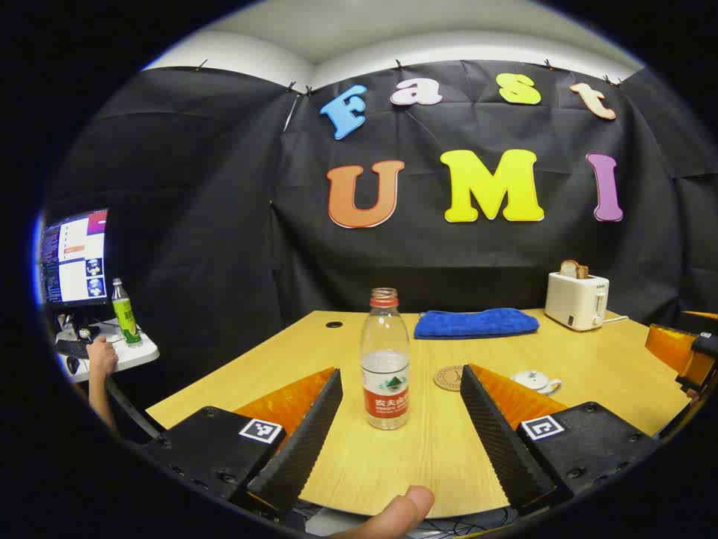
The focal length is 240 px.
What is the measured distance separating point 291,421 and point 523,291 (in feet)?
2.603

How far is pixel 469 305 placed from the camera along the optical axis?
0.697 metres

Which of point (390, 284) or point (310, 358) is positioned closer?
point (310, 358)

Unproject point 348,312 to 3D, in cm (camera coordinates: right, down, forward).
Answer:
(-3.7, 16.5, 80.4)

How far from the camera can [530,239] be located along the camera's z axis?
24.11 inches

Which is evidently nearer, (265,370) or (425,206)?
(265,370)

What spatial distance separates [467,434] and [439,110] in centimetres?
106.9

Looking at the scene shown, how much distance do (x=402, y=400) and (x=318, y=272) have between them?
2.278ft

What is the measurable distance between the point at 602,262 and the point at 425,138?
832mm

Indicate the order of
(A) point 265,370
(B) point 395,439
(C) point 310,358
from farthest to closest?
(C) point 310,358 > (A) point 265,370 > (B) point 395,439

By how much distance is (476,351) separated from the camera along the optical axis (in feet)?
1.430

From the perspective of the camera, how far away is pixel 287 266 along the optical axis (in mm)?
927

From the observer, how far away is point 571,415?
4.6 centimetres

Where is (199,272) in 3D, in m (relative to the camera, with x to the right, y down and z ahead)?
(-0.560, 0.009, 0.698)

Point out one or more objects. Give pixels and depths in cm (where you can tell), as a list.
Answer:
- small white side table (129, 355)
- light wooden desk (435, 449): 18.9 cm
- lit monitor (74, 258)

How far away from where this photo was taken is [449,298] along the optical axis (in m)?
0.714

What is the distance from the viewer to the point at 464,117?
0.664 metres

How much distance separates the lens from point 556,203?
1.864 feet
